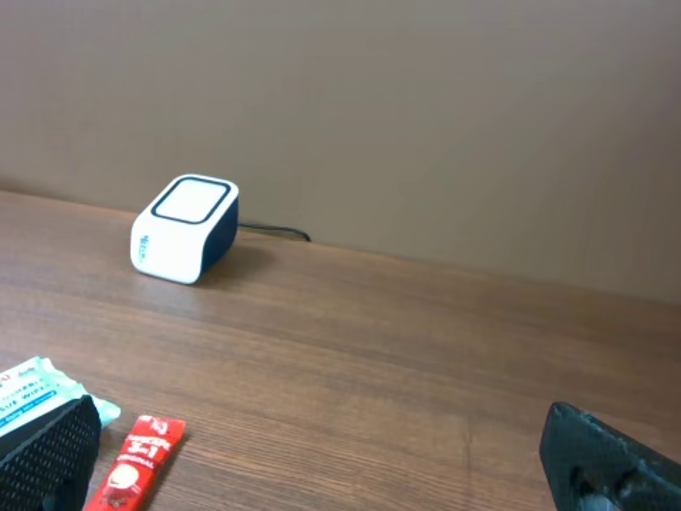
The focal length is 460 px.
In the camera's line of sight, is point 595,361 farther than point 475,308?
No

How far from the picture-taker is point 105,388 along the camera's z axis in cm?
34.5

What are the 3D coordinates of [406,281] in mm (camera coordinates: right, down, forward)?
(81, 32, 574)

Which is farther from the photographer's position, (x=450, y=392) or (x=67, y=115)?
(x=67, y=115)

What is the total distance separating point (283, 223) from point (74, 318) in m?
0.30

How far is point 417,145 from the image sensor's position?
1.889 ft

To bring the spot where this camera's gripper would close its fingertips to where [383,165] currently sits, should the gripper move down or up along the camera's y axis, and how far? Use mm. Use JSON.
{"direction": "up", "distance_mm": 150}

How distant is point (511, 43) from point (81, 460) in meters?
0.56

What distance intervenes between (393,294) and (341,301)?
2.66 inches

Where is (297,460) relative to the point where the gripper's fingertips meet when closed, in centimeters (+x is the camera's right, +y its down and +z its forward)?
(-2.5, 10.4, 21.6)

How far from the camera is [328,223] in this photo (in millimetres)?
639

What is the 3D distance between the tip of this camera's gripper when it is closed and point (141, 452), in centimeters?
24.3

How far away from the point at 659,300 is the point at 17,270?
78.0 cm

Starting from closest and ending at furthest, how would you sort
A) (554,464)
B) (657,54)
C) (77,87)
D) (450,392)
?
1. (554,464)
2. (450,392)
3. (657,54)
4. (77,87)

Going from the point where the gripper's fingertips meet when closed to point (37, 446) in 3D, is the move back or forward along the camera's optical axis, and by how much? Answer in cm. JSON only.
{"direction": "back", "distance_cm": 2.2}

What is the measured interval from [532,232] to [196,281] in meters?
0.42

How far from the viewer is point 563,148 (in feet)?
1.81

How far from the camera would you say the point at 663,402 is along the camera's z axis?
421mm

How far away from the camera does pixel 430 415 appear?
14.43 inches

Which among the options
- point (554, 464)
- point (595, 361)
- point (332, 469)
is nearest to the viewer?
point (554, 464)

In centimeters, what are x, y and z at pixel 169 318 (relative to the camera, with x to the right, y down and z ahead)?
(-16.6, 6.1, 43.9)

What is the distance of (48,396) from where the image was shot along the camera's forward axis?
0.28 metres

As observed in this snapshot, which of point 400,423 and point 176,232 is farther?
point 176,232

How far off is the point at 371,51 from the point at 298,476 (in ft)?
1.49

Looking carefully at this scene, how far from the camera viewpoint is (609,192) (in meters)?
0.57

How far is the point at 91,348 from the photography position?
1.266 feet

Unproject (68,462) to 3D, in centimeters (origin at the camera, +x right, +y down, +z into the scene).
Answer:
(-5.0, 3.8, 8.2)
